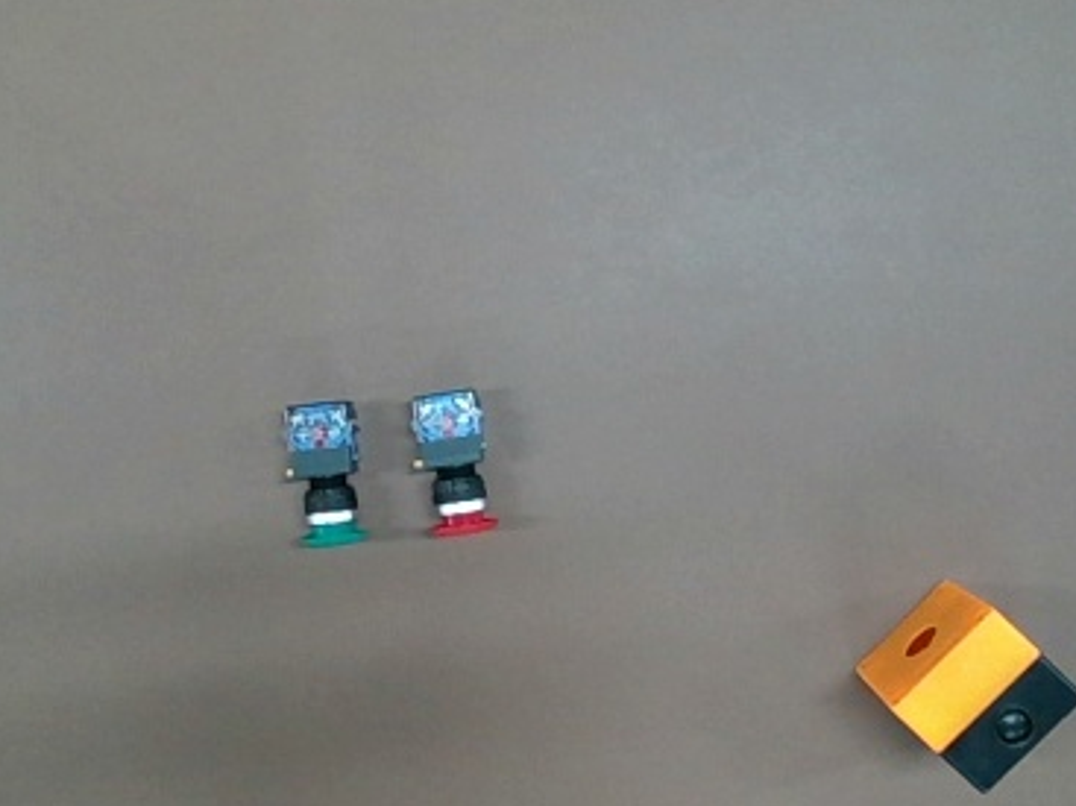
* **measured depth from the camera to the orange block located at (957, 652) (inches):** 22.0
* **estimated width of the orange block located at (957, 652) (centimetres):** 7.1
